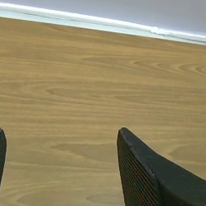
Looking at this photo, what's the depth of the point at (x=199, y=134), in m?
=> Looks like 0.566 m.
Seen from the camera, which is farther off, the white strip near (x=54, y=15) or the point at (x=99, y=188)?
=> Probably the white strip near (x=54, y=15).
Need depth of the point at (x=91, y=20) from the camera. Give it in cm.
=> Depth: 61.0 cm.
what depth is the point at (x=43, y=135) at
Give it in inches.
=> Close to 18.7 in.
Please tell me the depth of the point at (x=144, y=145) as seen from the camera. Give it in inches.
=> The point at (x=144, y=145) sits about 4.8 in away.
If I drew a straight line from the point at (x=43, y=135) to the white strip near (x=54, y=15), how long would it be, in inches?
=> My estimate is 9.4 in.
